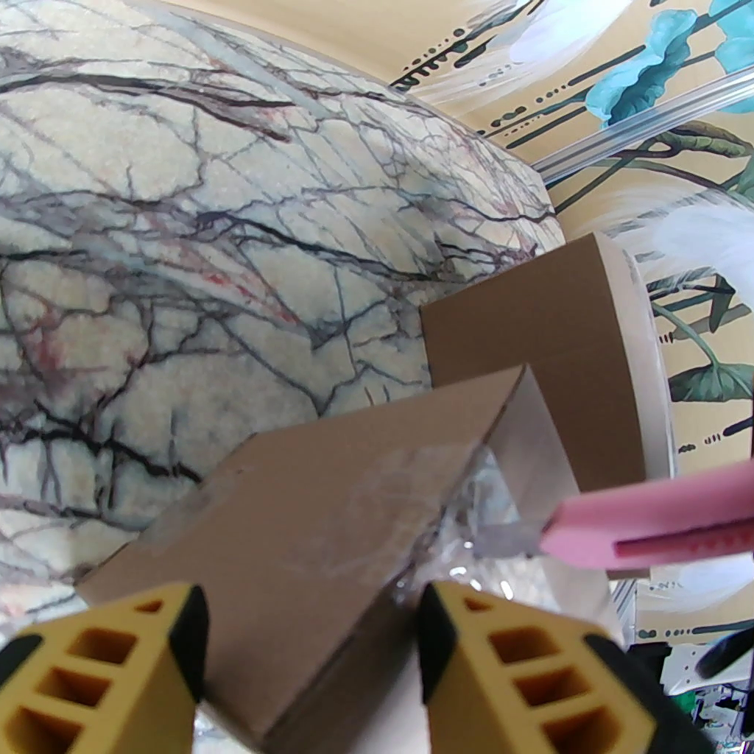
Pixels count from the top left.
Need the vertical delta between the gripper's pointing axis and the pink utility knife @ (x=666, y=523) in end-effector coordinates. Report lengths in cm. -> up by 2.8
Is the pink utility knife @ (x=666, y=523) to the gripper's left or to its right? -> right
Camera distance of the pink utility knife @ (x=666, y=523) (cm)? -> 6.4
